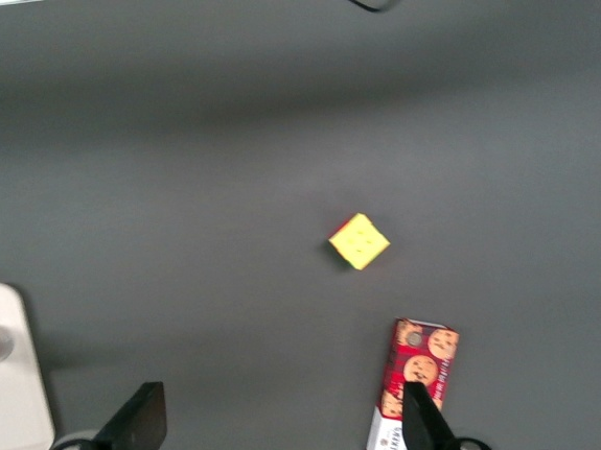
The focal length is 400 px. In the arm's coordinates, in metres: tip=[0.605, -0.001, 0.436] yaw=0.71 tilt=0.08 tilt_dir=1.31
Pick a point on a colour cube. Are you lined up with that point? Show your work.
Colour cube: at (361, 241)
Spot straight below the gripper: (279, 263)
Offset right in the picture ≈ 0.112 m
Offset up in the picture ≈ 0.032 m
Picture right, in the arm's axes = (cos(yaw), sin(yaw)) = (cos(0.71), sin(0.71)) = (0.758, 0.652)
Picture up, in the arm's axes = (-sin(yaw), cos(yaw)) = (-0.652, 0.758)
Move = offset right * picture right + offset up * picture up = 0.112 * (0.758, 0.652) + 0.032 * (-0.652, 0.758) = (0.064, 0.097) m
Goal = tip + move = (0.605, -0.001) + (0.064, 0.097) = (0.669, 0.096) m
Distance to move = sqrt(0.064^2 + 0.097^2) = 0.116 m
Lined up (within 0.02 m)? 0.116 >= 0.02, so no
